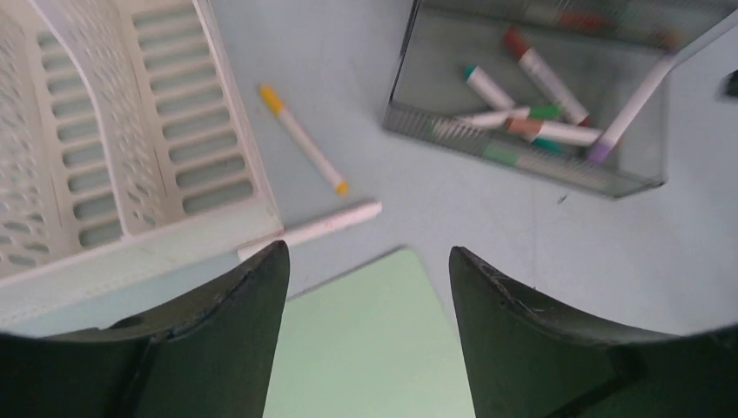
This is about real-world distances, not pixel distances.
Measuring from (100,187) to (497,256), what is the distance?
1.108 feet

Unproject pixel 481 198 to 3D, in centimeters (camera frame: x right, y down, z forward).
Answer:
(10.1, -1.0, 34.1)

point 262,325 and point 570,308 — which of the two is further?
point 262,325

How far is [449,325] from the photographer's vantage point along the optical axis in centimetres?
30.6

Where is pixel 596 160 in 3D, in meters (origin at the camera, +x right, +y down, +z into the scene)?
(0.210, -0.046, 0.346)

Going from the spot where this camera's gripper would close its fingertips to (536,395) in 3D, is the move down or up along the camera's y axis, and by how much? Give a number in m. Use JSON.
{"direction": "down", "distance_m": 0.018}

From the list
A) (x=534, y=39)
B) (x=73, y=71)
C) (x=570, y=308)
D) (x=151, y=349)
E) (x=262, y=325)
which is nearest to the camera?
(x=151, y=349)

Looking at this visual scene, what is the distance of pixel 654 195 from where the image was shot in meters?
0.362

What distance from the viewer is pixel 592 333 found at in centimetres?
6.4

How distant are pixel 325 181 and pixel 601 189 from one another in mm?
255

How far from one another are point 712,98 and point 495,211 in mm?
290

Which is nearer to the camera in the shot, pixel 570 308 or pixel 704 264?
pixel 570 308

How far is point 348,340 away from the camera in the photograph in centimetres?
29.5

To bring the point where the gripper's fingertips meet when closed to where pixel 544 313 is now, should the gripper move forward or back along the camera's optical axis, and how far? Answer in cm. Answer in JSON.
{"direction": "back", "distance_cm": 6.9}

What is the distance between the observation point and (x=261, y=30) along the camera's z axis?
36.3 centimetres

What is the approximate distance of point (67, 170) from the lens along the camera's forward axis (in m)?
0.303

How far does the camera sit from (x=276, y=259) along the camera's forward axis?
0.132 metres

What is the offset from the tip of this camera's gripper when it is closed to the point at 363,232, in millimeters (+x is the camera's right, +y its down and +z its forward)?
(-5, 2, 171)

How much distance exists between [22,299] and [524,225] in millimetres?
377

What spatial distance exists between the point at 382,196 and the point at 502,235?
4.45 inches

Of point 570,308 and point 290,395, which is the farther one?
point 290,395

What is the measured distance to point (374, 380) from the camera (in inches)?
11.37

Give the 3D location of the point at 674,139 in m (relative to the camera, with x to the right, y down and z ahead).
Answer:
(0.313, -0.073, 0.382)

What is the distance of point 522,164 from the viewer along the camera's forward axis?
1.110 ft

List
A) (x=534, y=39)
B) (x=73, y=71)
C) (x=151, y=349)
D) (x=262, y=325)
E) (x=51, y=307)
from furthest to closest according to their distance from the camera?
1. (x=534, y=39)
2. (x=73, y=71)
3. (x=51, y=307)
4. (x=262, y=325)
5. (x=151, y=349)

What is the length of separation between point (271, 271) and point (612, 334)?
98mm

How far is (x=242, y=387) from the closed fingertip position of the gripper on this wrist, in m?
0.067
